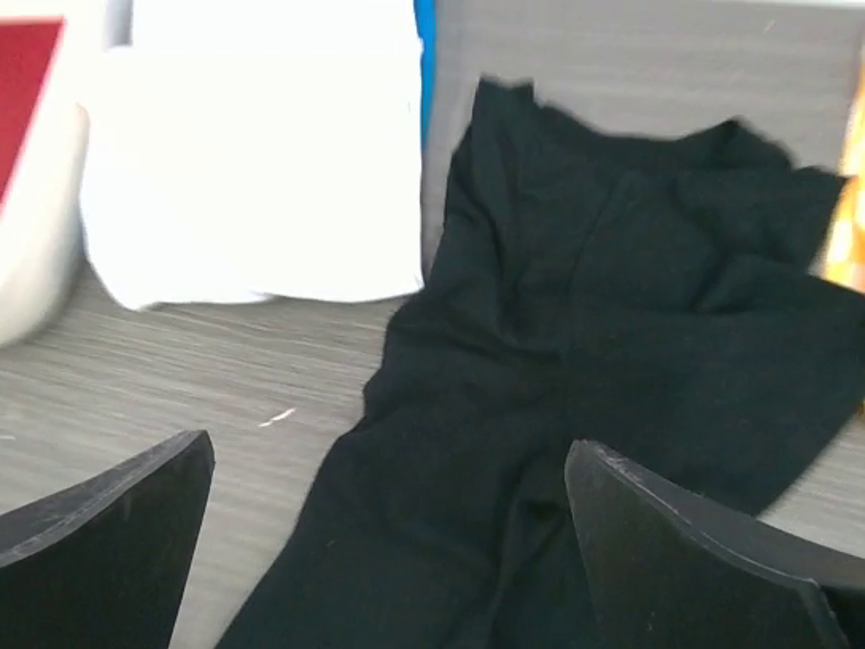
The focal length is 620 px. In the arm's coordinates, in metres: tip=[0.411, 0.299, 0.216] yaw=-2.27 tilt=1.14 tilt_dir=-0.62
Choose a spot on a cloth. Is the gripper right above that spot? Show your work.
Cloth: at (622, 298)
Spot straight below the gripper: (457, 506)
Gap right in the picture ≈ 0.094 m
Gap up in the picture ≈ 0.110 m
Picture right, in the arm's axes = (cos(yaw), sin(yaw)) = (cos(-2.27), sin(-2.27)) = (-0.644, -0.765)
Picture up, in the arm's axes = (-sin(yaw), cos(yaw)) = (0.765, -0.644)
Move = gap right · picture right + gap up · picture up = 0.094 · (-0.644, -0.765) + 0.110 · (0.765, -0.644) = (0.024, -0.143) m
New position = tip + move = (0.411, 0.299) + (0.024, -0.143) = (0.435, 0.156) m
Distance to move = √(0.024² + (-0.143)²) = 0.145 m
Lined up (within 0.02 m)? 0.145 ≥ 0.02, so no
